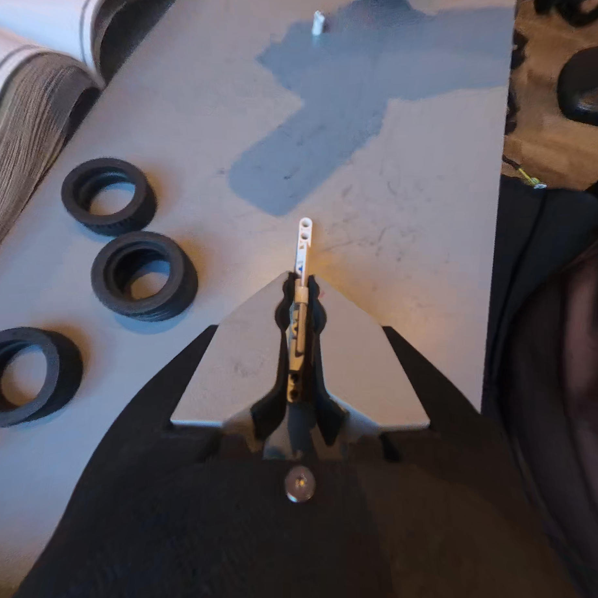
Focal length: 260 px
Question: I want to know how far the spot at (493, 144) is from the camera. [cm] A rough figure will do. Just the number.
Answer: 20

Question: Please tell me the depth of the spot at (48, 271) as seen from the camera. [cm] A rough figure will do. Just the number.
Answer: 14

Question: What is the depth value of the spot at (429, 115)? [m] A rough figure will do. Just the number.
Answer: 0.20

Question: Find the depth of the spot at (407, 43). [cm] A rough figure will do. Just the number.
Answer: 21

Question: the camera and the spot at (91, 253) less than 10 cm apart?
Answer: No.

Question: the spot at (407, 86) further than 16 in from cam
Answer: No.

